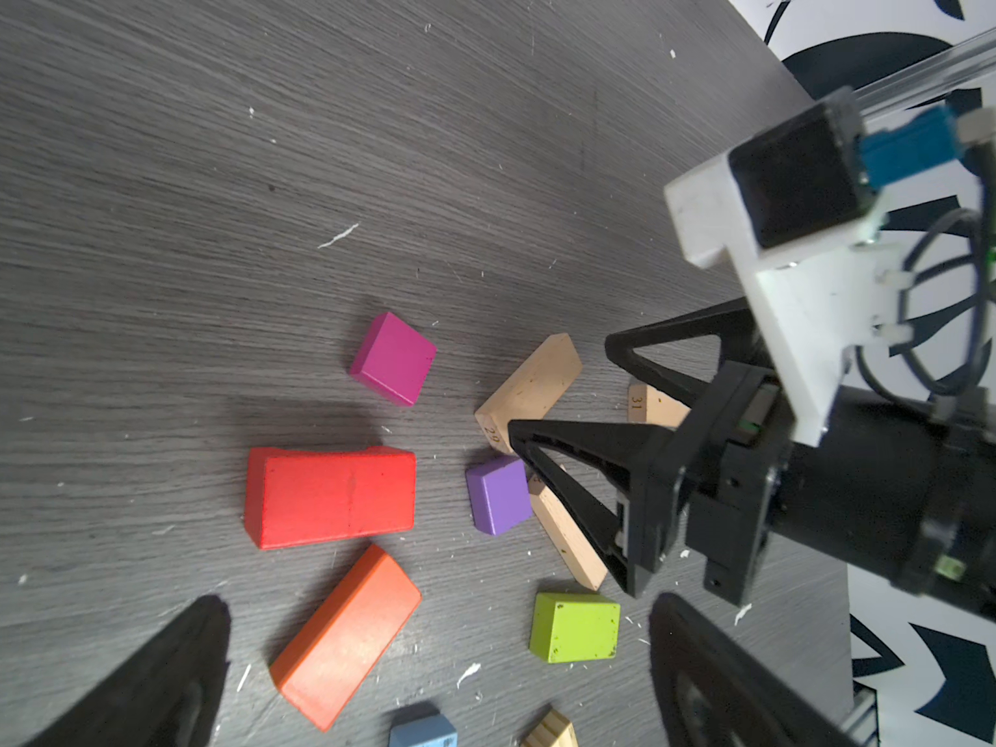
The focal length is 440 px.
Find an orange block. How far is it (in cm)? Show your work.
Location: (344, 638)
Endpoints: (316, 610), (377, 661)
Apparent span = √((377 - 316)² + (661 - 610)²) = 80 px
Physical span ≈ 3.2 cm
Depth = focal length · physical span / apparent span = 440 · 3.2 / 80 = 17.6 cm
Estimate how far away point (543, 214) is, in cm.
27.4
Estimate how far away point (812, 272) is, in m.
0.132
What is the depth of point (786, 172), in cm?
12.1
